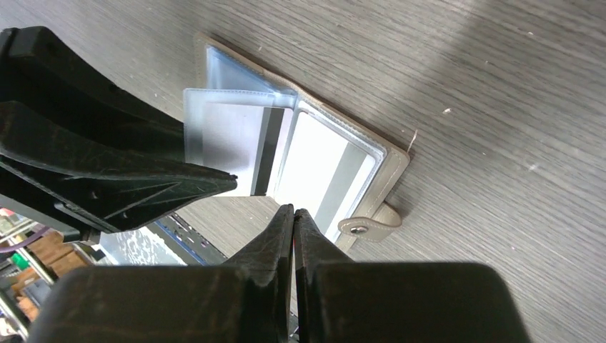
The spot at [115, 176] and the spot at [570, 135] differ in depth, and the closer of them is the spot at [570, 135].
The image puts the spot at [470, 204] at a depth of 160 millimeters.
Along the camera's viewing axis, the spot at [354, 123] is 170 millimeters out.
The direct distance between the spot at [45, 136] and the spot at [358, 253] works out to 198 millimeters.
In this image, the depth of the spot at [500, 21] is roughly 115 millimeters.
